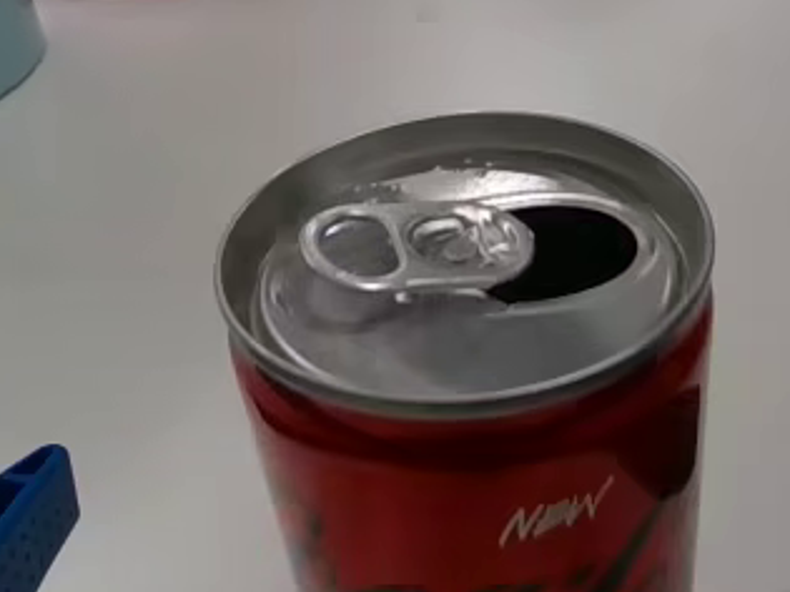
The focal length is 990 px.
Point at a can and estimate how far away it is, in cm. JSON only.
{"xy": [475, 515], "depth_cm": 9.2}
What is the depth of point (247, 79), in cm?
38.6
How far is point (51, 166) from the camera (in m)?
0.34
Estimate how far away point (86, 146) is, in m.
0.35
